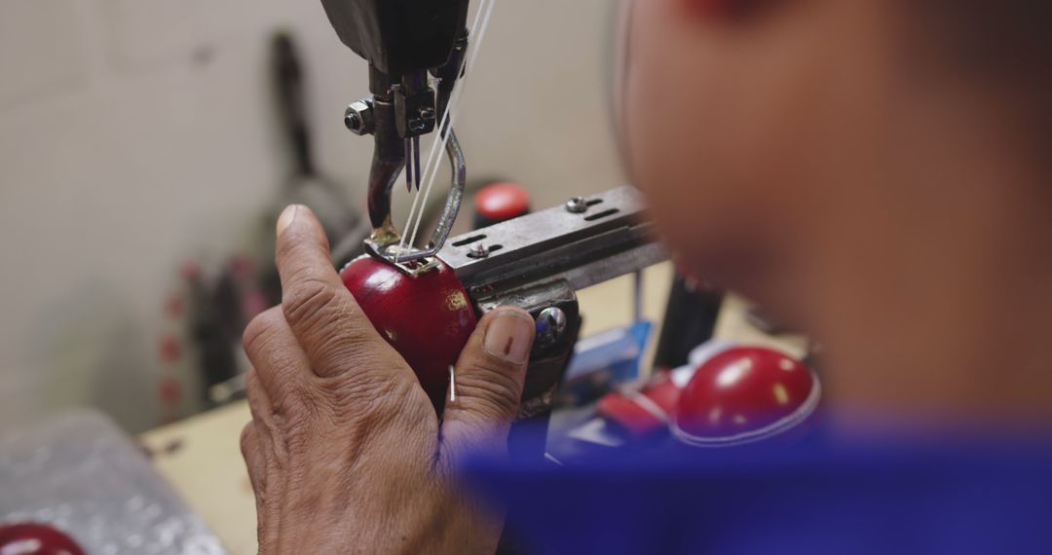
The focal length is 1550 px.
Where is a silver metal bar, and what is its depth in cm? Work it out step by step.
Position in the image: (559, 243)
Edge pixels: (443, 261), (649, 229)
Span in pixels = √((649 − 443)² + (261 − 229)²) = 208 px
Real span ≈ 9.5 cm
Depth = focal length × real span ÷ span in pixels = 1550 × 9.5 ÷ 208 = 70.8 cm
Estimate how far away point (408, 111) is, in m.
0.628
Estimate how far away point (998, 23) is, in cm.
43.3
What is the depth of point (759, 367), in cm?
83.0
